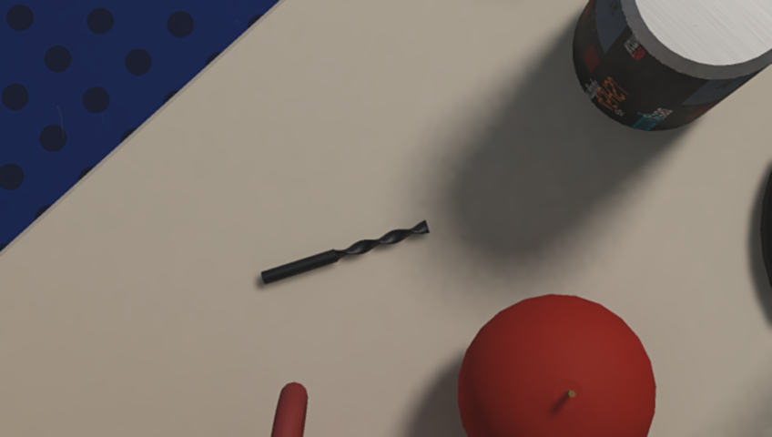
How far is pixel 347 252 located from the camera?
65.0cm

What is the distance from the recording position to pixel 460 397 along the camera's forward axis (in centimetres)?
61.0

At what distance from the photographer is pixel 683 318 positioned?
656 mm

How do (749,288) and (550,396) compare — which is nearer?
(550,396)

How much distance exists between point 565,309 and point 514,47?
4.85 inches

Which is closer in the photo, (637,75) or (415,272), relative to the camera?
(637,75)

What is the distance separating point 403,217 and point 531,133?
62 millimetres

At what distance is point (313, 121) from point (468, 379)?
0.129 metres

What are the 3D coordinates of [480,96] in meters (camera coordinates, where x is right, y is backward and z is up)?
(0.038, -0.663, 0.050)

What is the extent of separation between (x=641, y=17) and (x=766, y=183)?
5.81 inches

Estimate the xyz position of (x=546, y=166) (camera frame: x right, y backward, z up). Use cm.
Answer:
(6.5, -66.1, 2.1)

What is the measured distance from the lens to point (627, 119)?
64.6 centimetres

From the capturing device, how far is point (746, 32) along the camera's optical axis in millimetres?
544

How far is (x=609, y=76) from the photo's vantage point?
1.998 feet

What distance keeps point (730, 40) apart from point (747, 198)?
133mm

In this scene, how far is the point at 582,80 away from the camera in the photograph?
0.653m

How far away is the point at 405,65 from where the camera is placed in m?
0.664

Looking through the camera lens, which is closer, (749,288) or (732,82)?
(732,82)

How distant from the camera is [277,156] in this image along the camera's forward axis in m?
0.659

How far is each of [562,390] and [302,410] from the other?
9.4cm

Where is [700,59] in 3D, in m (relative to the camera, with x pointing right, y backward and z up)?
(0.105, -0.542, 0.053)
